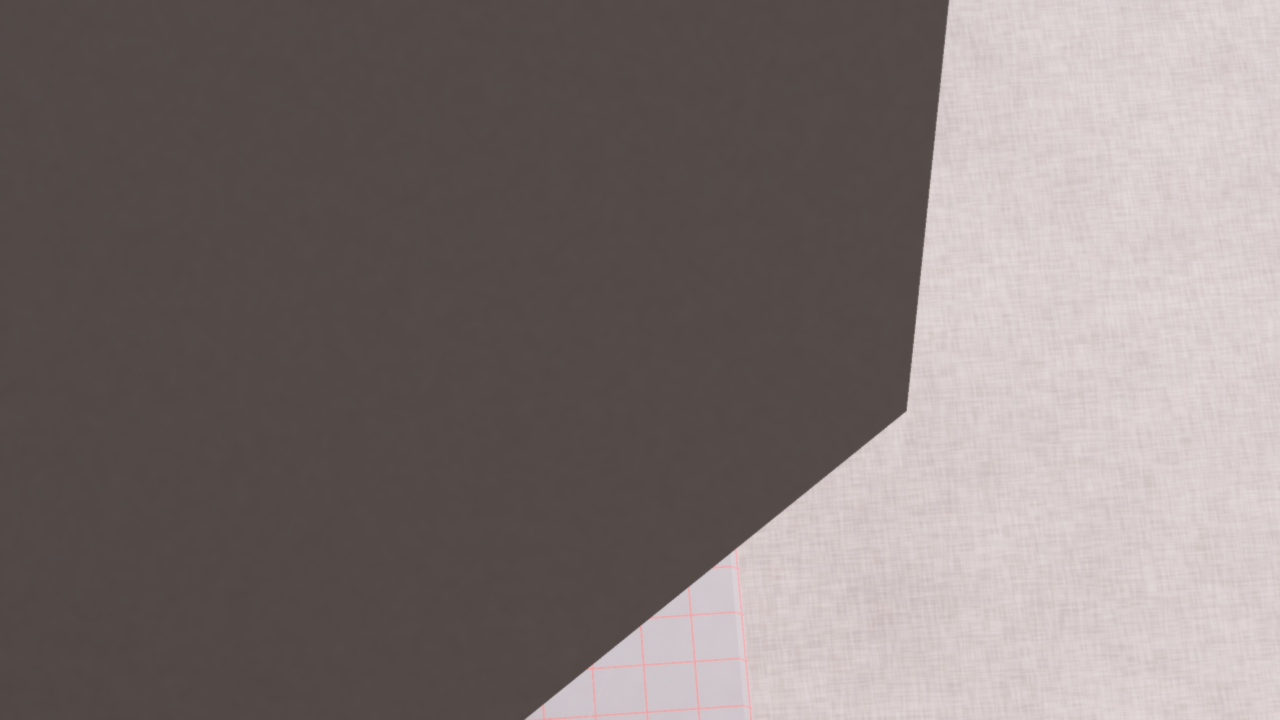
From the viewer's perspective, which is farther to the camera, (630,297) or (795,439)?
(795,439)

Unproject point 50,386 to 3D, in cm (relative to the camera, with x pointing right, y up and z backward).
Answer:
(-7.5, -0.3, -41.5)

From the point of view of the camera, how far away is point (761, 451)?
0.606m

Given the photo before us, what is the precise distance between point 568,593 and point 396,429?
0.337 feet

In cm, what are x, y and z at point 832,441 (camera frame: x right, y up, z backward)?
(3.7, -1.6, -62.9)

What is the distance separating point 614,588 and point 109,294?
0.208m

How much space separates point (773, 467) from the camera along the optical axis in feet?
2.022

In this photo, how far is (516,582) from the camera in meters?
0.567

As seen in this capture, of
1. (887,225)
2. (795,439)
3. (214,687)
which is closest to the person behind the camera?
(214,687)

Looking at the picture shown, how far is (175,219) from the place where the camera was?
0.408 meters

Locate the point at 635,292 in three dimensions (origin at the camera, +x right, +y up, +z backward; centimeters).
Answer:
(-0.1, 1.1, -51.9)

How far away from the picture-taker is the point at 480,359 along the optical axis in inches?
19.54

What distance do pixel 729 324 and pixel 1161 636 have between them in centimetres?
100.9

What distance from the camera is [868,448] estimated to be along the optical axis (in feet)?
5.183

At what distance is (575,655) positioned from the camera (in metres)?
0.611

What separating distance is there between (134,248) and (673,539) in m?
0.216

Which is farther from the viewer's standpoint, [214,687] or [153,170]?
[214,687]

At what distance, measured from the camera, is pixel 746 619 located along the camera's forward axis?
5.039 feet

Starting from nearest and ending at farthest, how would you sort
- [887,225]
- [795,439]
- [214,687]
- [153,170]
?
[153,170], [214,687], [887,225], [795,439]

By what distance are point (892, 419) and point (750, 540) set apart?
915 millimetres

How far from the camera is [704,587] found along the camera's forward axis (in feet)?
2.468

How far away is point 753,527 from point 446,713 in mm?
79

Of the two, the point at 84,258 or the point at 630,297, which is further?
the point at 630,297
